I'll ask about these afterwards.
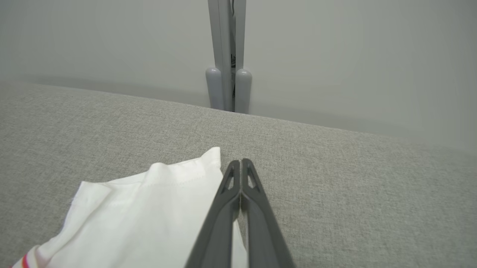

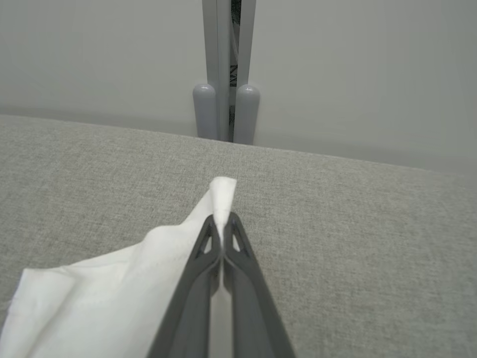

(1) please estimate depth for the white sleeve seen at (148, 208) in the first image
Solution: 0.129 m
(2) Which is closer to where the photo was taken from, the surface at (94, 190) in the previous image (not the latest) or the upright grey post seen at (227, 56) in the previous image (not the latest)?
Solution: the surface at (94, 190) in the previous image (not the latest)
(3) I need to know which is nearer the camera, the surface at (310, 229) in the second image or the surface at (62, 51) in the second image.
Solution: the surface at (310, 229) in the second image
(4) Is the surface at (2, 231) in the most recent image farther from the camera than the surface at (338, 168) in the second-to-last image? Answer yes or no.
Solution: no
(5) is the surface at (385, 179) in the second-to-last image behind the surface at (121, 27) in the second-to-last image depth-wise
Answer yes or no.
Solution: no
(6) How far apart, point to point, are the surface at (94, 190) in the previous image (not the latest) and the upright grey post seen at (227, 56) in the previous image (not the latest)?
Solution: 0.372 m
